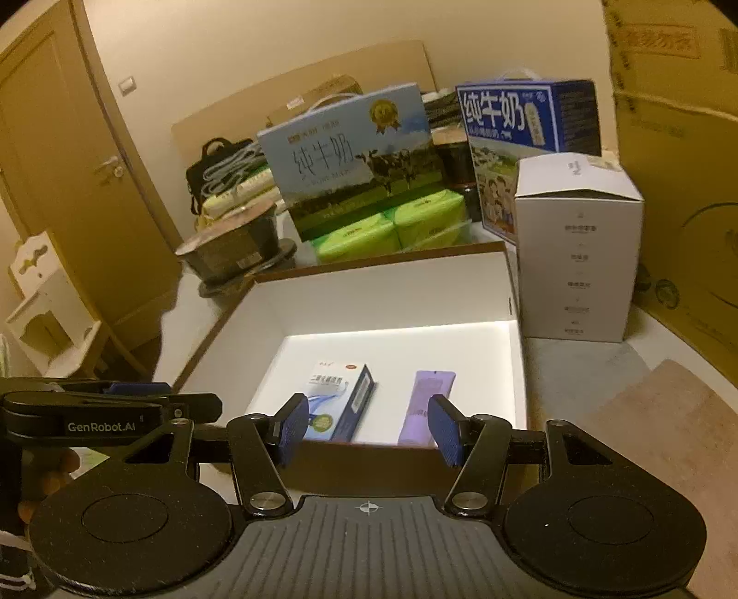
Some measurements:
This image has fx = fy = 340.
measured depth of the white box @ (577, 249): 29.1 centimetres
3D dist the white box @ (577, 249) to the blue-and-white medicine carton @ (339, 399): 28.8 centimetres
proximity winner the surface at (467, 346) vs the blue-and-white medicine carton @ (339, 399): the blue-and-white medicine carton @ (339, 399)
distance camera to the surface at (462, 162): 57.9 centimetres
direct distance the surface at (518, 39)–the surface at (341, 258): 115.3 centimetres
far object the surface at (165, 175) vs the surface at (518, 39): the surface at (165, 175)
